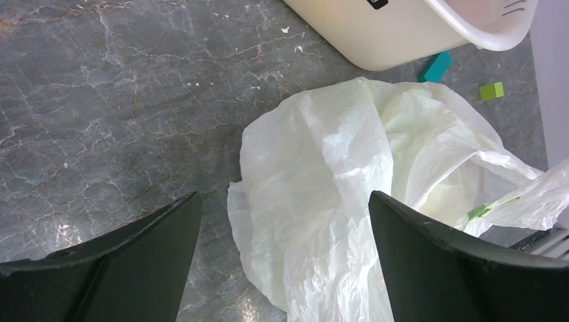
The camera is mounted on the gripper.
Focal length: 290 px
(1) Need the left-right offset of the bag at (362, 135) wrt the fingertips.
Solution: right 5.6 cm
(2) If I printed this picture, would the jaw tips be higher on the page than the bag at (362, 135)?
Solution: no
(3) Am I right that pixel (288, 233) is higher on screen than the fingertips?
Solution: no
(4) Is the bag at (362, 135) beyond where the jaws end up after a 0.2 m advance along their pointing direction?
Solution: no
